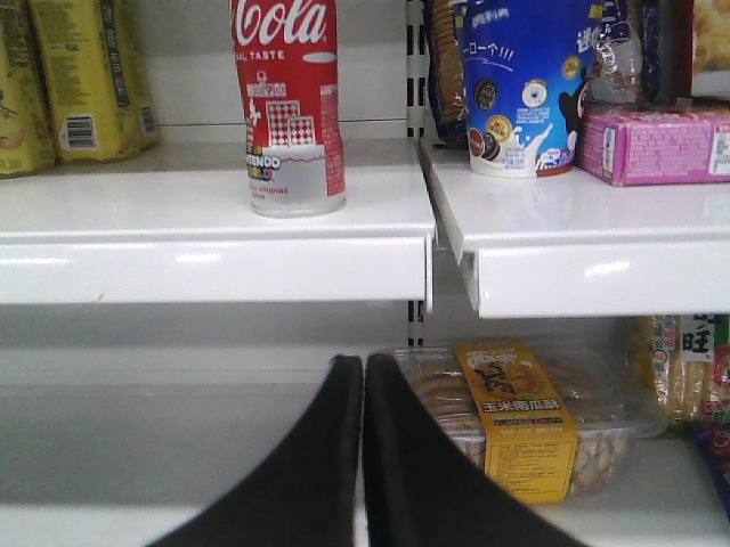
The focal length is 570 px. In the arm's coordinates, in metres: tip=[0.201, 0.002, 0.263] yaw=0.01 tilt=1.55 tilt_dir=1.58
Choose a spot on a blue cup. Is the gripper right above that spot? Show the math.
Blue cup: at (524, 86)
Spot straight below the gripper: below the picture
Offset right in the picture ≈ 0.099 m
Offset up in the picture ≈ 0.250 m
Picture right, in the arm's axes = (cos(yaw), sin(yaw)) = (cos(0.01), sin(0.01)) = (1.000, 0.010)
Picture up, in the arm's axes = (-sin(yaw), cos(yaw)) = (-0.010, 1.000)
Move = offset right × picture right + offset up × picture up = 0.099 × (1.000, 0.010) + 0.250 × (-0.010, 1.000) = (0.097, 0.251) m
Goal = tip + move = (0.201, 0.002) + (0.097, 0.251) = (0.298, 0.253) m
Distance to move = √(0.097² + 0.251²) = 0.269 m
Lined up (within 0.02 m)? 0.269 ≥ 0.02, so no
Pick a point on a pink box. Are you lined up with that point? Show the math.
Pink box: at (650, 143)
Spot straight below the gripper: below the picture
Offset right in the picture ≈ 0.158 m
Offset up in the picture ≈ 0.210 m
Picture right, in the arm's axes = (cos(yaw), sin(yaw)) = (cos(0.01), sin(0.01)) = (1.000, 0.010)
Picture up, in the arm's axes = (-sin(yaw), cos(yaw)) = (-0.010, 1.000)
Move = offset right × picture right + offset up × picture up = 0.158 × (1.000, 0.010) + 0.210 × (-0.010, 1.000) = (0.156, 0.212) m
Goal = tip + move = (0.201, 0.002) + (0.156, 0.212) = (0.357, 0.214) m
Distance to move = √(0.156² + 0.212²) = 0.263 m
Lined up (within 0.02 m)? 0.263 ≥ 0.02, so no
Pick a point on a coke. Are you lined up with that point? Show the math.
Coke: at (291, 113)
Spot straight below the gripper: below the picture
Offset right in the picture ≈ -0.033 m
Offset up in the picture ≈ 0.182 m
Picture right, in the arm's axes = (cos(yaw), sin(yaw)) = (cos(0.01), sin(0.01)) = (1.000, 0.010)
Picture up, in the arm's axes = (-sin(yaw), cos(yaw)) = (-0.010, 1.000)
Move = offset right × picture right + offset up × picture up = -0.033 × (1.000, 0.010) + 0.182 × (-0.010, 1.000) = (-0.035, 0.182) m
Goal = tip + move = (0.201, 0.002) + (-0.035, 0.182) = (0.166, 0.184) m
Distance to move = √((-0.035)² + 0.182²) = 0.185 m
Lined up (within 0.02 m)? 0.185 ≥ 0.02, so no
